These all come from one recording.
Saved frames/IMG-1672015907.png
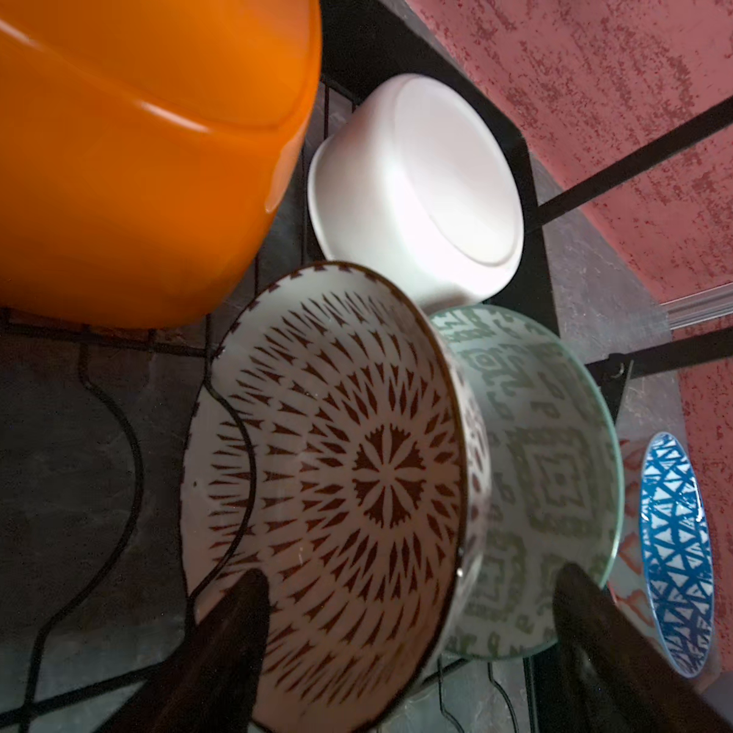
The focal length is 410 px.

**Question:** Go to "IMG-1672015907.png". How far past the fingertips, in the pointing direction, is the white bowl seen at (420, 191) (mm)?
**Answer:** Roughly 112 mm

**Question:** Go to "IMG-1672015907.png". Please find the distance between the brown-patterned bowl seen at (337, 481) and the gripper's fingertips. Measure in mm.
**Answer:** Roughly 67 mm

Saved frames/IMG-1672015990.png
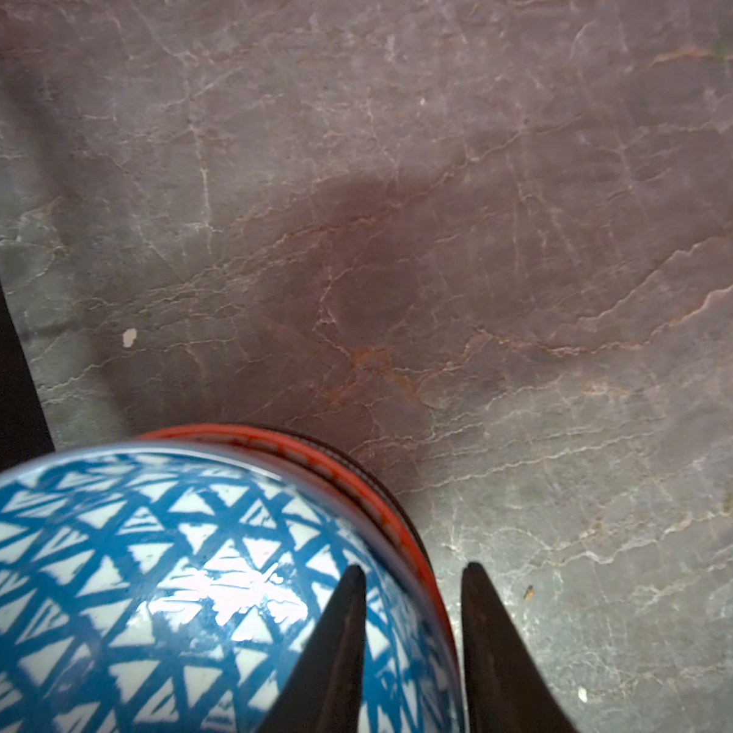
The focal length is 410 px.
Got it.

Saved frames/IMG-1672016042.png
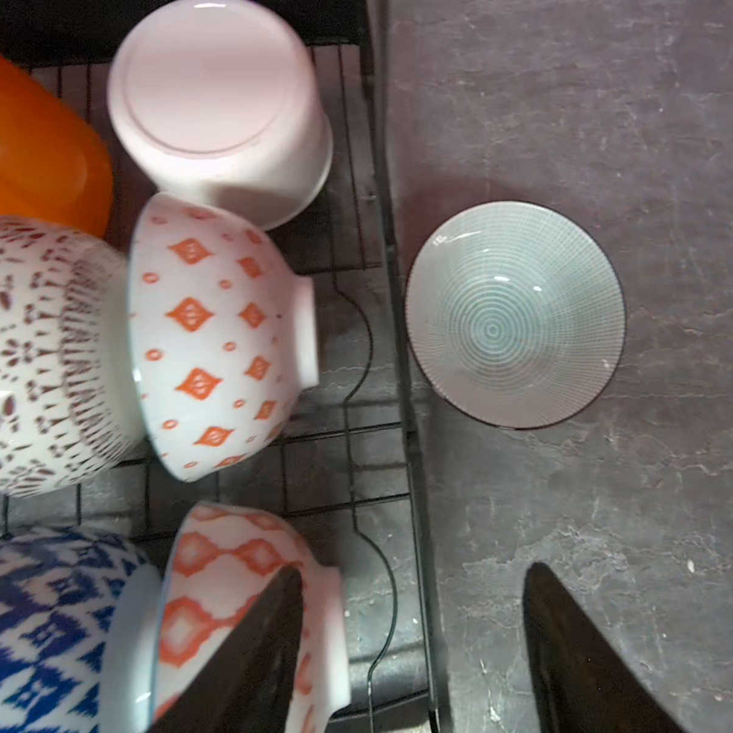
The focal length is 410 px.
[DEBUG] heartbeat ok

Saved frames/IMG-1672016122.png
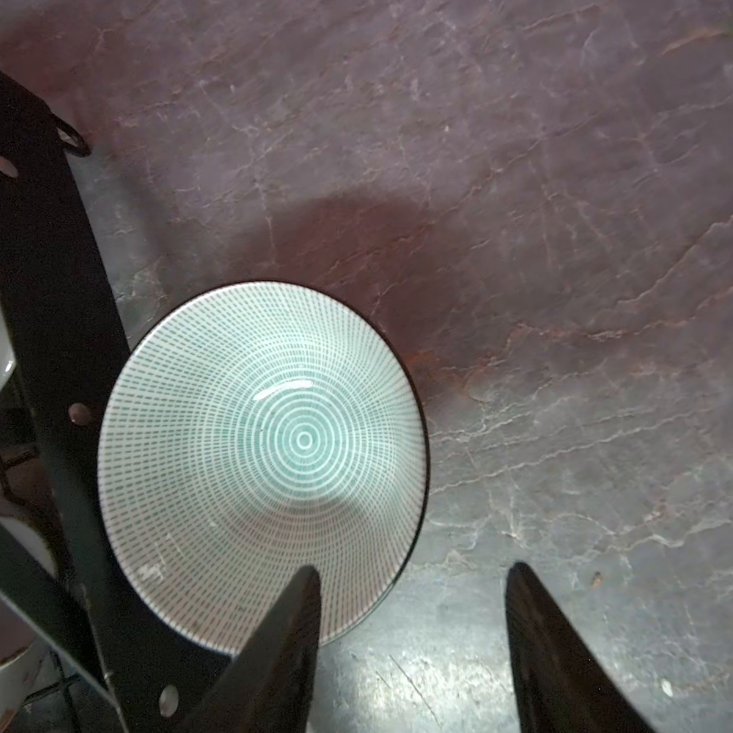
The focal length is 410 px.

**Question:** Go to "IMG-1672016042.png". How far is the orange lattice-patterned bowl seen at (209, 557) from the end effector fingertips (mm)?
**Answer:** Roughly 85 mm

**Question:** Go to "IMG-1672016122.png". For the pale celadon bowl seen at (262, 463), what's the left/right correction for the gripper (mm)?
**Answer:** Left: 58 mm

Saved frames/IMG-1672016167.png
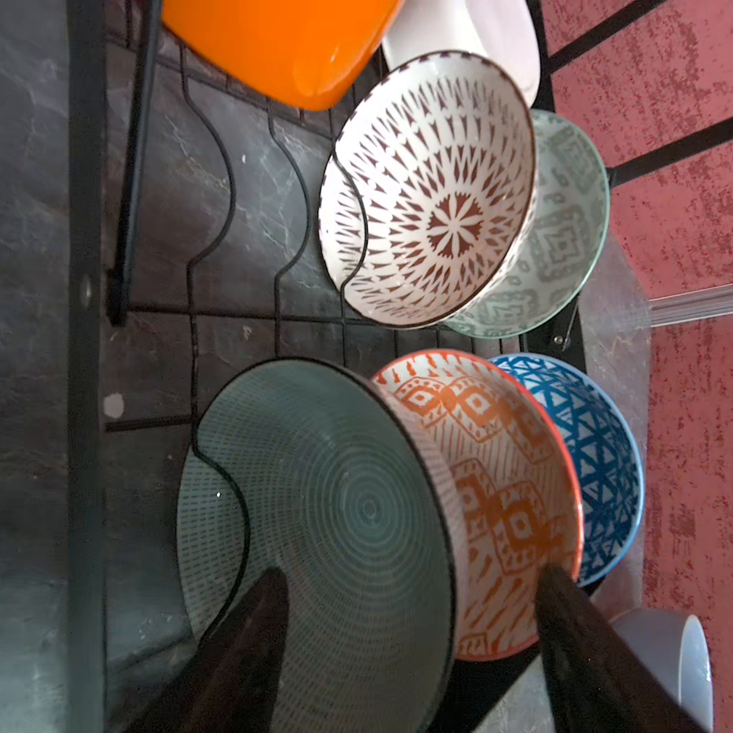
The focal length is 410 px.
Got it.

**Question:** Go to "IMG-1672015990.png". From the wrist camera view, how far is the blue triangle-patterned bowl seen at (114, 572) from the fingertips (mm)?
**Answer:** Roughly 77 mm

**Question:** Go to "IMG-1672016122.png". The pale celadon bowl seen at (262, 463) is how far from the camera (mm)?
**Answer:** Roughly 170 mm

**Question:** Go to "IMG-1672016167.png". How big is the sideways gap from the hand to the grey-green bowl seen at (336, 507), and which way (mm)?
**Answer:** Left: 25 mm

